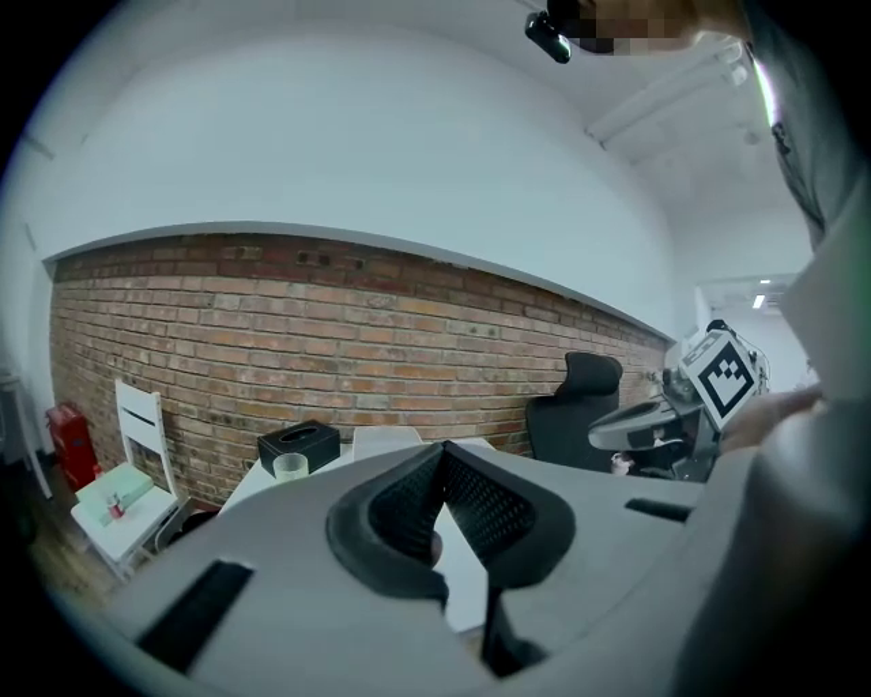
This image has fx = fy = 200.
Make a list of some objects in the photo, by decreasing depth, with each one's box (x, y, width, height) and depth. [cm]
black office chair: [525, 353, 98, 119], 67.6 cm
black tissue box: [257, 421, 83, 55], 47.8 cm
white cup: [272, 453, 37, 30], 35.9 cm

